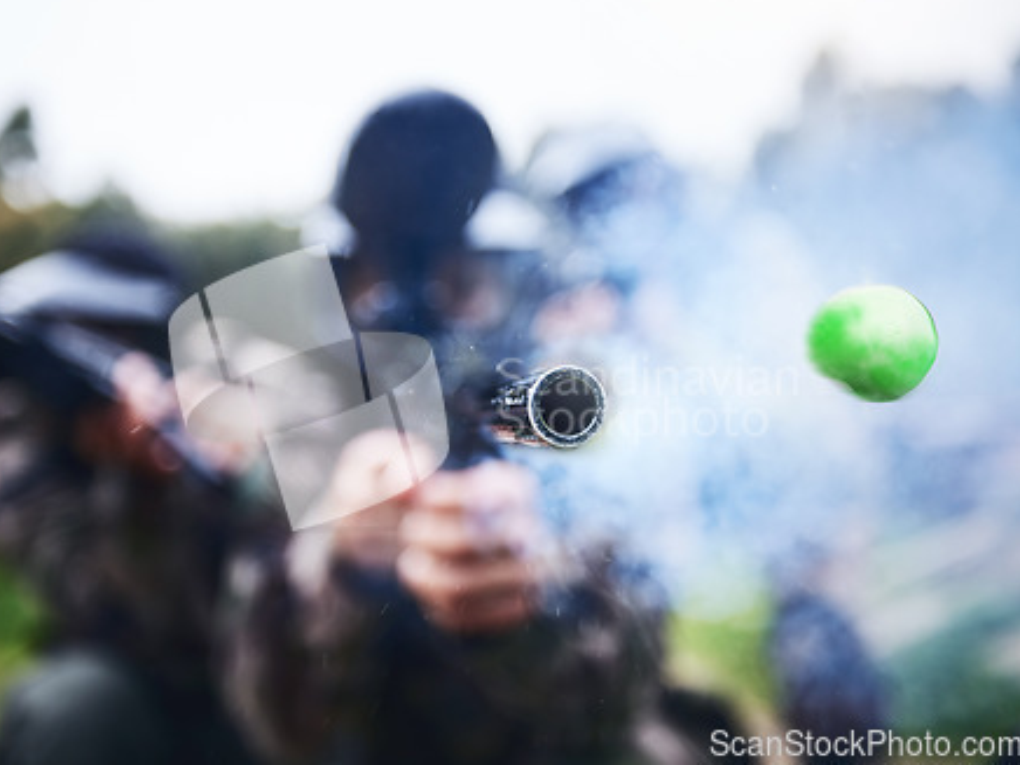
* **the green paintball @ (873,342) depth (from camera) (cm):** 14.1
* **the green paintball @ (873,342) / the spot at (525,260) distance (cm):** 5.2
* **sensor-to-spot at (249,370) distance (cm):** 18.3
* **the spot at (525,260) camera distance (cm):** 16.2
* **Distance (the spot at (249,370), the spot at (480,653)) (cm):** 6.5
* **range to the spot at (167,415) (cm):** 20.0
